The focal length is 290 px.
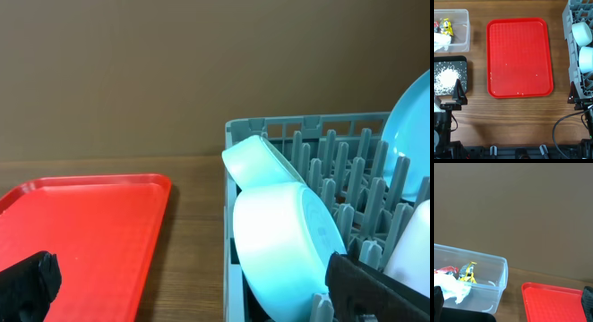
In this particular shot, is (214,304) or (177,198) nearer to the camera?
(214,304)

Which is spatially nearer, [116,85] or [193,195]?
[193,195]

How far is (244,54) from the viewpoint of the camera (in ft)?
1.823

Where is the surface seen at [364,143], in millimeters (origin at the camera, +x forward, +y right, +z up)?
(511, 253, 30)

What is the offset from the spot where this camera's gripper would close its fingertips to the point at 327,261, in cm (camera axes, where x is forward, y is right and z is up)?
(11.5, 8.6, -3.6)

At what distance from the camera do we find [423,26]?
1.744 ft

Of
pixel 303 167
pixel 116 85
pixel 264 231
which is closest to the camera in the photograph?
pixel 264 231

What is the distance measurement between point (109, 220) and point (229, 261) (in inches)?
10.98

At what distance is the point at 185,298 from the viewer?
1.006 ft

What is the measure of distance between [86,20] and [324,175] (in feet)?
1.705

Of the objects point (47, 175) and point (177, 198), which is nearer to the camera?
point (177, 198)

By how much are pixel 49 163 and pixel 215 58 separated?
0.445 m

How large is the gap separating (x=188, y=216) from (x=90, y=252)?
5.66 inches

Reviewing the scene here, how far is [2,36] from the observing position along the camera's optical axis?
0.543 metres

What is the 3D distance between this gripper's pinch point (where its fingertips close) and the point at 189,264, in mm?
271

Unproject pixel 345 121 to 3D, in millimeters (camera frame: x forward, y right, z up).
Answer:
(522, 226, 68)

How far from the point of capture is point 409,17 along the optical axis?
20.69 inches

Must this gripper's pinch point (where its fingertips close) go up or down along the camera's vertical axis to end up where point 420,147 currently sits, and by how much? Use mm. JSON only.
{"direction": "up", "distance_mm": 52}

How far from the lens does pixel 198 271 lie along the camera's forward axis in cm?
34.0

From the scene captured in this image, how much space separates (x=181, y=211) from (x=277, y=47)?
1.151 ft

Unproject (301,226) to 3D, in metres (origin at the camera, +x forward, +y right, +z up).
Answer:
(0.212, 0.061, -0.046)

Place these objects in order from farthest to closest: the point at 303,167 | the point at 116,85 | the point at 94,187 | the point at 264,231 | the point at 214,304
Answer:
the point at 116,85 > the point at 94,187 > the point at 303,167 > the point at 214,304 > the point at 264,231

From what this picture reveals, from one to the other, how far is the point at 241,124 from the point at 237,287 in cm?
35.7

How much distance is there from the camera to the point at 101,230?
0.415m

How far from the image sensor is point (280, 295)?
202 mm

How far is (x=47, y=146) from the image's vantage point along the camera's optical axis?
0.644 m

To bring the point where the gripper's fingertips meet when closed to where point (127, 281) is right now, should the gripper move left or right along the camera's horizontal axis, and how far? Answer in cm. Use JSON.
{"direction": "left", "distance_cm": 9.4}
